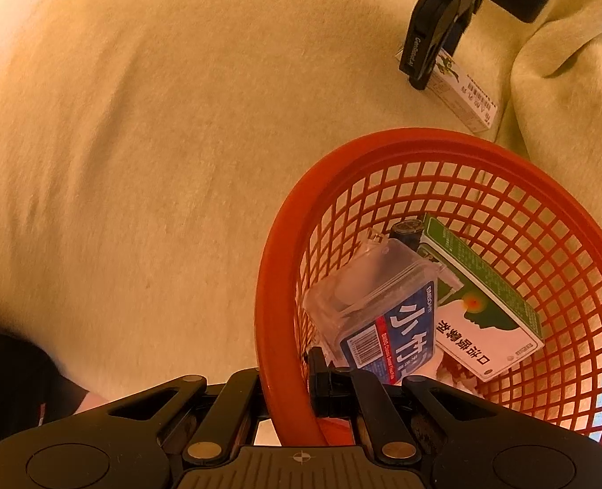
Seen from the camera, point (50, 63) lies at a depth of 18.5cm.
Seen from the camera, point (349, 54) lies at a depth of 28.6cm.
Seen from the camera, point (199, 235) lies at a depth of 24.5cm.
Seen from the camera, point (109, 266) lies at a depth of 21.3cm.
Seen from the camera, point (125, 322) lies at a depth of 21.5cm.
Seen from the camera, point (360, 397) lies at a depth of 7.2cm.
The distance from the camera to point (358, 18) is 28.5cm.
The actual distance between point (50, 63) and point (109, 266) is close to 21.1cm.
